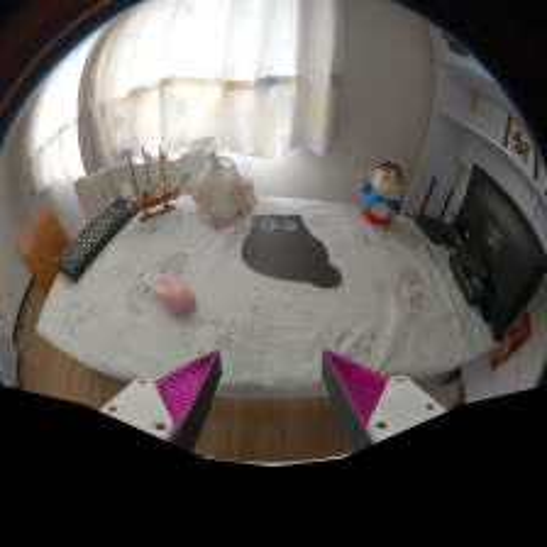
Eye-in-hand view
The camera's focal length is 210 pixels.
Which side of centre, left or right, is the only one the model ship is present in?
left
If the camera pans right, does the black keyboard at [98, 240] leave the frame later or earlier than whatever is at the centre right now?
earlier
